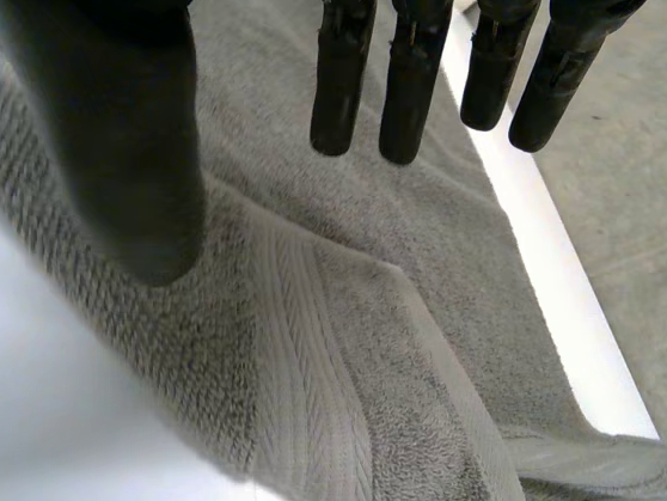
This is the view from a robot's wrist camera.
Q1. Which one is deeper in the image, point (152, 398) or point (643, 268)?
A1. point (643, 268)

Q2. Point (152, 398) to point (609, 228), how far? Report lengths in cm.
A2. 63.6

Q3. Seen from the camera, which is farther off, point (447, 195) or point (647, 336)?
A3. point (647, 336)

Q4. Does point (101, 389) or point (609, 228) sit farther from the camera?
A4. point (609, 228)

Q5. distance camera point (659, 169)
Report lengths in cm.
A5. 58.3

Q6. Distance of point (647, 336) relative to point (101, 389)? Report lengths in cm.
A6. 60.9

Q7. distance from point (659, 169) to point (447, 195)? Report lengths in cm.
A7. 41.2

